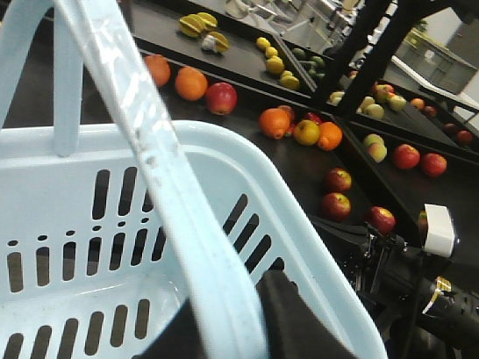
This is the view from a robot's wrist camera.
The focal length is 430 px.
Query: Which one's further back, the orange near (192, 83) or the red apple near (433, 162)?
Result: I'd go with the red apple.
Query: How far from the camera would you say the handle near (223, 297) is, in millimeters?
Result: The depth is 88 millimeters.
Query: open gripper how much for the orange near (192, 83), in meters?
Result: 0.090 meters
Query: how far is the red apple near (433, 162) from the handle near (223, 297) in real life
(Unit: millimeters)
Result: Close to 1669 millimeters.
